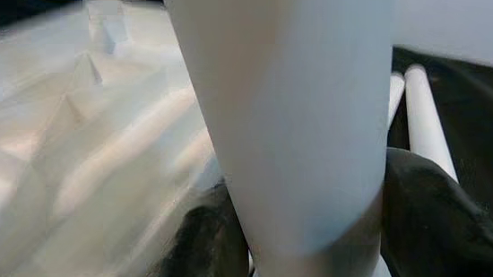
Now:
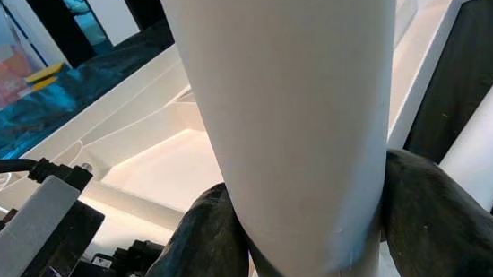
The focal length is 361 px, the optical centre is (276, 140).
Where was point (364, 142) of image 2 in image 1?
moved
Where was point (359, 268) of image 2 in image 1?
on the gripper
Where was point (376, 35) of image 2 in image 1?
moved
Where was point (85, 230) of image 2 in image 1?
out of view
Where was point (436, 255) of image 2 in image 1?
on the gripper
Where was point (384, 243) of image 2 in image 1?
on the gripper
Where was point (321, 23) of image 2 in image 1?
out of view
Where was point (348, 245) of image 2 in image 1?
moved
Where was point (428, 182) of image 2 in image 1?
on the gripper
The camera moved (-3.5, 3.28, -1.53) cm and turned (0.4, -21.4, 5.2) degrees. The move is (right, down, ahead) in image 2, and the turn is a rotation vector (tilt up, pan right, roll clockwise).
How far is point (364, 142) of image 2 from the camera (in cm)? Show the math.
In image 1: it moved, so can't triangulate
Estimated depth ≈ 6.3 cm
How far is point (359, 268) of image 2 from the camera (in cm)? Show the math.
In image 1: it moves with the camera, so can't triangulate
Estimated depth ≈ 7.9 cm
